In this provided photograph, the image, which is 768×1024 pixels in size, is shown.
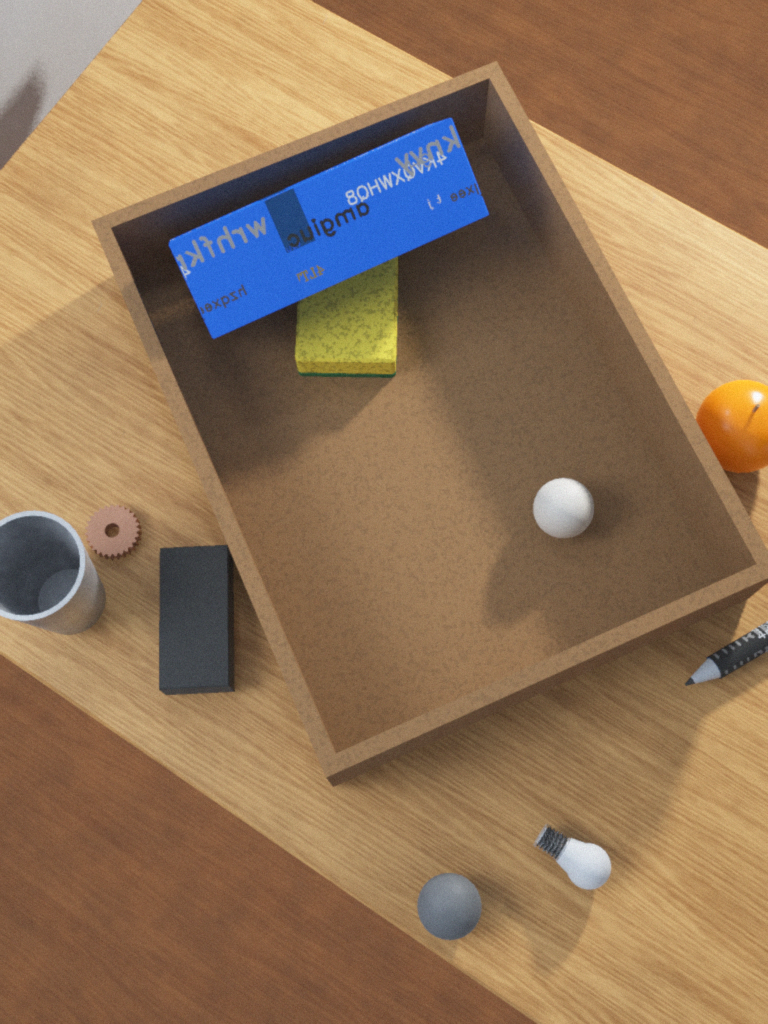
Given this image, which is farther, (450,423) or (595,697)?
(450,423)

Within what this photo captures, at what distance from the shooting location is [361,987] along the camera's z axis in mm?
1527

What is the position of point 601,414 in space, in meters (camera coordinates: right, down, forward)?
(0.151, -0.068, 0.860)

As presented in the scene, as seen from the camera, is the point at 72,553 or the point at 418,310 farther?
the point at 418,310

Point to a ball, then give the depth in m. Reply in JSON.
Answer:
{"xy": [563, 508], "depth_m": 0.801}

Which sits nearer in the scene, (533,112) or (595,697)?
(595,697)

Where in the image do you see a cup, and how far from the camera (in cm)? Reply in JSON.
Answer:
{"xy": [47, 574], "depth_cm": 82.7}

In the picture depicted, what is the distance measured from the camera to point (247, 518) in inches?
33.18

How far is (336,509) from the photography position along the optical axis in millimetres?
843

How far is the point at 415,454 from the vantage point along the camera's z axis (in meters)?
0.85

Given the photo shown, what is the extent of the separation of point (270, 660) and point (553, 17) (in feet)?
4.75

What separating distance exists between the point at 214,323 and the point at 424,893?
0.38 meters

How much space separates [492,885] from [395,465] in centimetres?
28.3

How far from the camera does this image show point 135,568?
83.7cm

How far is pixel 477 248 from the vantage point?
2.947 feet

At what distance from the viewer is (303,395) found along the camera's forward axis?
86.8cm

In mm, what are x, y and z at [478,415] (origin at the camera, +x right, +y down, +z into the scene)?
(66, -67, 861)

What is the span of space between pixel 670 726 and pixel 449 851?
16.4 cm

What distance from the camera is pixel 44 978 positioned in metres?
1.54
